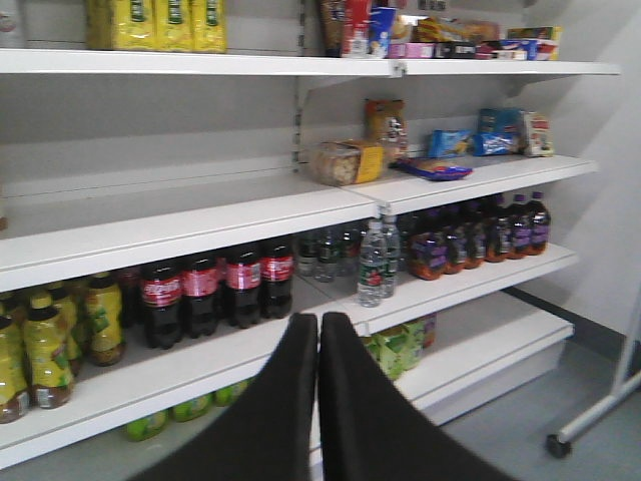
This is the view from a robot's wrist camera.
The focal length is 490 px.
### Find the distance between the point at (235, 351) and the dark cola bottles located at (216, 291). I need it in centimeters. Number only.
14

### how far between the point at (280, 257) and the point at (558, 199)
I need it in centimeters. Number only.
126

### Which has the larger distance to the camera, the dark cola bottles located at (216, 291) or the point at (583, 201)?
point at (583, 201)

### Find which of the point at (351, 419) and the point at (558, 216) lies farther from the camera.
point at (558, 216)

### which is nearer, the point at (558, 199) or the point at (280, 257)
point at (280, 257)

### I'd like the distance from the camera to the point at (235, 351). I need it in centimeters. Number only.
105

